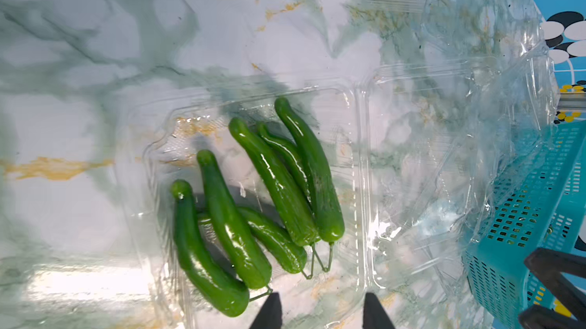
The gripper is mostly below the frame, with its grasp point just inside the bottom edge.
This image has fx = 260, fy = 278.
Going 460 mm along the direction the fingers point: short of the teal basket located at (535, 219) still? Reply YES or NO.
NO
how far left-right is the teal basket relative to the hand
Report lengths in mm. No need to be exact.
right by 311 mm
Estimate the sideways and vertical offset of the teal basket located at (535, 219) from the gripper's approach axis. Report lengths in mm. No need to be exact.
right by 311 mm, then down by 153 mm
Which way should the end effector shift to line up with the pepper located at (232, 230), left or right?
left
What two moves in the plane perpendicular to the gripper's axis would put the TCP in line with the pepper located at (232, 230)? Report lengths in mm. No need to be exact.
left by 54 mm, then down by 27 mm
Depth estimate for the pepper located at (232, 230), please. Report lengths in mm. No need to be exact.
169 mm
